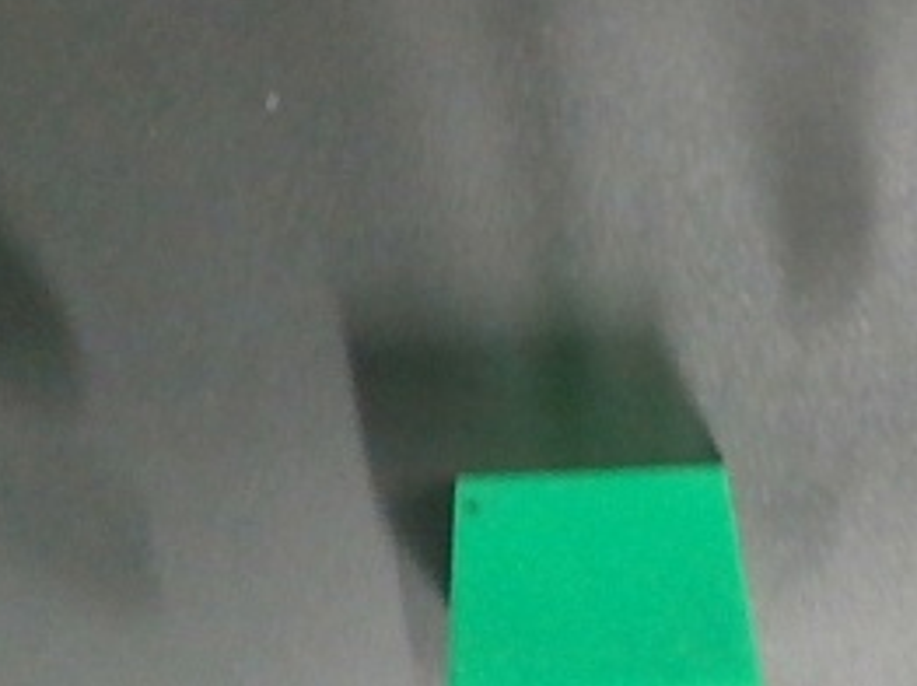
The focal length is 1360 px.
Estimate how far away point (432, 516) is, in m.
0.17
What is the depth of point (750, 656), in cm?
15.2
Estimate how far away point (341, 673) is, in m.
0.19
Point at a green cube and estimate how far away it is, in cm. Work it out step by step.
Pixel: (600, 663)
Edges: (449, 677), (761, 663)
Apparent size = sqrt((761 - 449)^2 + (677 - 663)^2) = 312 px
True size ≈ 3.4 cm
Depth = focal length * true size / apparent size = 1360 * 3.4 / 312 = 14.8 cm
